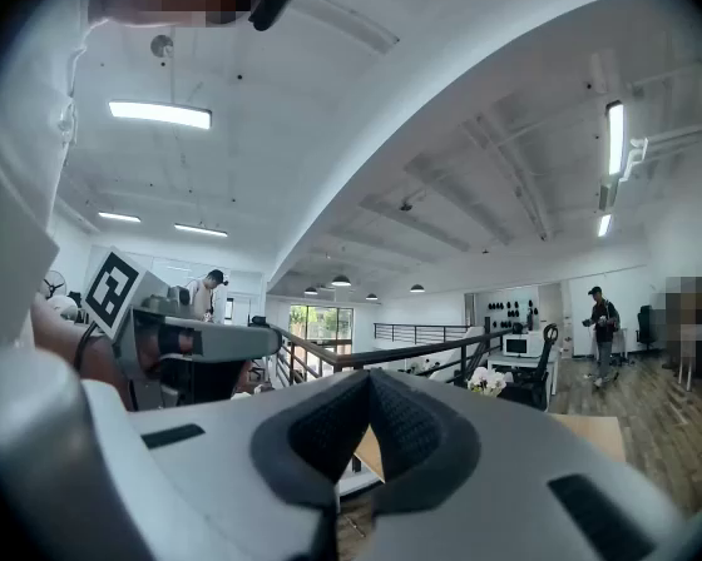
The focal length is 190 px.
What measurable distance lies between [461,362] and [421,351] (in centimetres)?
81.8

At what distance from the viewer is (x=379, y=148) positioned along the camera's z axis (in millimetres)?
900

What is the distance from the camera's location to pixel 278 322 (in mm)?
6704

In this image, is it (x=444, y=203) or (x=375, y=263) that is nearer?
(x=444, y=203)

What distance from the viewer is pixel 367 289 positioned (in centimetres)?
754.2

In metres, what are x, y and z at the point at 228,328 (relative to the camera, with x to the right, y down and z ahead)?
(-0.113, 0.044, 0.158)

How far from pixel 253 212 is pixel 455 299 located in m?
7.099

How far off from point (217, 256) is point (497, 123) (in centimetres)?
619.7

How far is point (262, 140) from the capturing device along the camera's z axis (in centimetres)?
238.9

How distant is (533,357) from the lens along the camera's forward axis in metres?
1.459

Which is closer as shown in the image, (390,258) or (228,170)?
(228,170)

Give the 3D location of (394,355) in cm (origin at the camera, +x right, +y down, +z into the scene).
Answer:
(31.5, 55.8, 132.9)

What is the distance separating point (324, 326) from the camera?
693.9 cm

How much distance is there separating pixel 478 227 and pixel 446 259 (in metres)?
2.418

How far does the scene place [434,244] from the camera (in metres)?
5.613

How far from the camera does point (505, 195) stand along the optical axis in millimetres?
2862

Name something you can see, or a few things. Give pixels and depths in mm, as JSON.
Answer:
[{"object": "flowers", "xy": [484, 385], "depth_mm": 587}]

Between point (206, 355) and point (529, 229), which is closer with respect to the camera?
point (206, 355)
